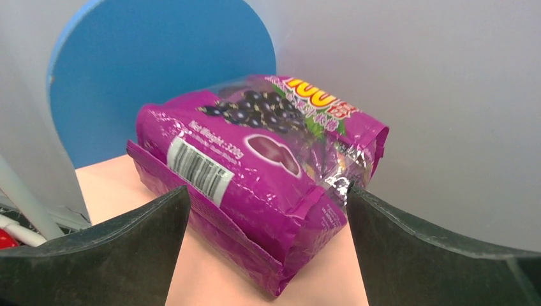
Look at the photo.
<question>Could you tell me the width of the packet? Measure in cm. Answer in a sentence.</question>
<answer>The width of the packet is 13.3 cm.</answer>
